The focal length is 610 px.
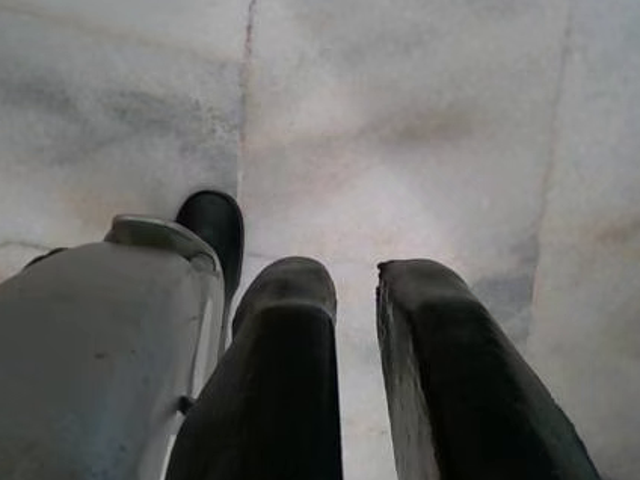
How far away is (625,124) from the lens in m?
0.652

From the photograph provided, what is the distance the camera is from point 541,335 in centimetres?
67.9

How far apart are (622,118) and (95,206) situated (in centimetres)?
56.3

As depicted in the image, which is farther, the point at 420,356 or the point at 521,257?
the point at 521,257

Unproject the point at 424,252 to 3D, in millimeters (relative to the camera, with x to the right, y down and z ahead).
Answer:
(112, 14, 650)

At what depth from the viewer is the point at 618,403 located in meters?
0.700

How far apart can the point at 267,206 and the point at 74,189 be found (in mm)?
193

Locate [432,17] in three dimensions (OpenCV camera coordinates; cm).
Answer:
(11.4, -22.7, 61.5)

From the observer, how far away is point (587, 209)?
662mm

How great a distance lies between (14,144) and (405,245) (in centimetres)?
40.6

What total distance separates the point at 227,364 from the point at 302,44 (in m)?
0.581

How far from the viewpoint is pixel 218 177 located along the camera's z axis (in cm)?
62.1

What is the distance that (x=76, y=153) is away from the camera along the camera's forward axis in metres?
0.606

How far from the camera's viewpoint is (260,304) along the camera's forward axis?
0.074m

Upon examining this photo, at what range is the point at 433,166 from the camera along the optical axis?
0.639 meters

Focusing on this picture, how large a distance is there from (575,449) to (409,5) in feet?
2.003

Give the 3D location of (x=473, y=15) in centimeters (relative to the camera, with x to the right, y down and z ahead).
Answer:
(15.7, -23.0, 61.8)

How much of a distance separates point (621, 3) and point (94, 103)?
553 millimetres

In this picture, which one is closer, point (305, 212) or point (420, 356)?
point (420, 356)

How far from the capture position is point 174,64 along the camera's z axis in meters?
0.601
